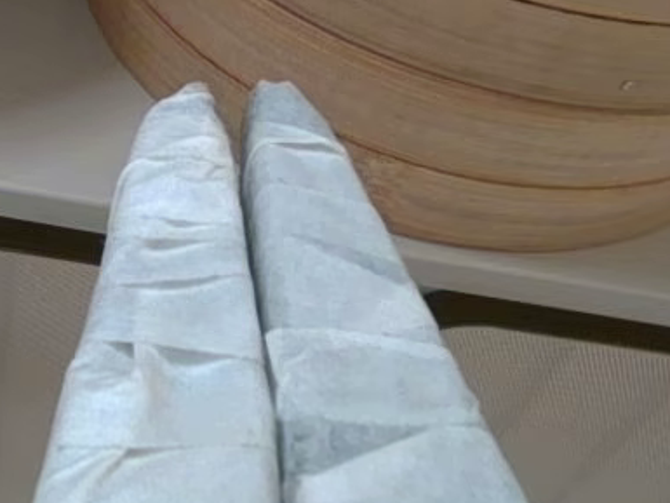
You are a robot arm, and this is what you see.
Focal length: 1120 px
Is the distance from the camera to the surface at (448,58) greater than the distance to the surface at (103,152)?
[A] No
[B] Yes
[A] No
Is the surface at (529,399) nearer to the point the photo was taken from than the surface at (79,89)?
[A] No
[B] Yes
[A] No
How far is the surface at (514,387) from me, looking through this camera?
[A] 31 cm
[B] 45 cm
[C] 63 cm
[B] 45 cm
Report the point-to-point distance between the surface at (103,152) and the surface at (79,89).
[A] 3 cm
[B] 4 cm
[A] 3 cm
